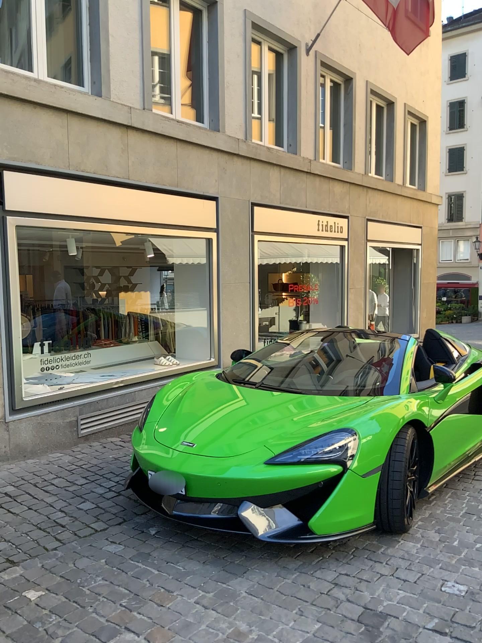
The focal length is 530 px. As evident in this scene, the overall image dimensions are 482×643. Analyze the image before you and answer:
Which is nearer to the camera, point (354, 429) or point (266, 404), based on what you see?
point (354, 429)

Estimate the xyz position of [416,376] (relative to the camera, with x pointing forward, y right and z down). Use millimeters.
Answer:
(4461, 1479, 521)

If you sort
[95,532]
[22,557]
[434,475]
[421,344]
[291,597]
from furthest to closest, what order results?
[421,344] → [434,475] → [95,532] → [22,557] → [291,597]

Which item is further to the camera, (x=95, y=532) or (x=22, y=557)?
(x=95, y=532)

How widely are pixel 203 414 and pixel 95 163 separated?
2606 millimetres

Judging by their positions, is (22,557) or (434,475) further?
(434,475)

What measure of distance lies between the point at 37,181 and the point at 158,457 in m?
2.57

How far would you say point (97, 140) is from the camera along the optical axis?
15.5ft

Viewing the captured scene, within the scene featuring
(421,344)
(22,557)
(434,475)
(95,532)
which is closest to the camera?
(22,557)

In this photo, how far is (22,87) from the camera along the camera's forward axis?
4242 mm

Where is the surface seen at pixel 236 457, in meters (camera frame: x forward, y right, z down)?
(2.92, -0.02, 0.78)

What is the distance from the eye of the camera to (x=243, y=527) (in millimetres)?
2836

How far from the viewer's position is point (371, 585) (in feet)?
8.41

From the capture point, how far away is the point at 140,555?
9.53 feet

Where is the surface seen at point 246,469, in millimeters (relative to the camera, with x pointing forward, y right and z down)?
(2824, 32, 822)

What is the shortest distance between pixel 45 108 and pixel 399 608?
14.1 ft

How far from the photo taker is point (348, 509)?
284cm

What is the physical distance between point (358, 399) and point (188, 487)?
121cm

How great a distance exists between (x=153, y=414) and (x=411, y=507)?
72.0 inches

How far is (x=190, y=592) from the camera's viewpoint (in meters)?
2.51

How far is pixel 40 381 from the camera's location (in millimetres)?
4648

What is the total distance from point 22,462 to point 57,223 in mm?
1992

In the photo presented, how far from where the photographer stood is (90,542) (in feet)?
10.1
